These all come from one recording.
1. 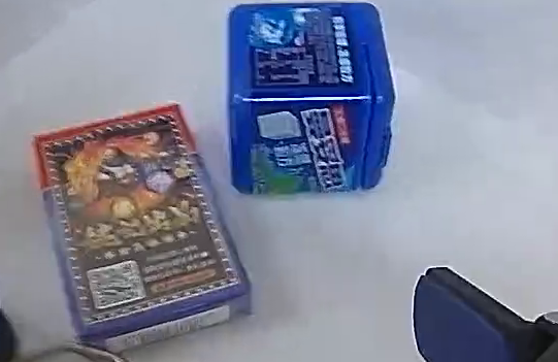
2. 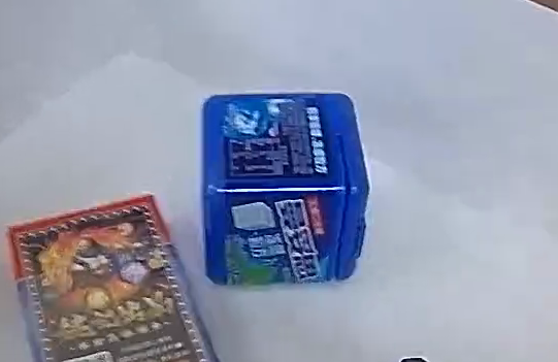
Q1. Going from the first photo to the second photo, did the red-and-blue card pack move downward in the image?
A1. yes

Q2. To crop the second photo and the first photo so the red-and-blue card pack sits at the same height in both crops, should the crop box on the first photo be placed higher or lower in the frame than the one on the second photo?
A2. higher

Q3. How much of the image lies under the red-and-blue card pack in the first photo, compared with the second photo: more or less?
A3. more

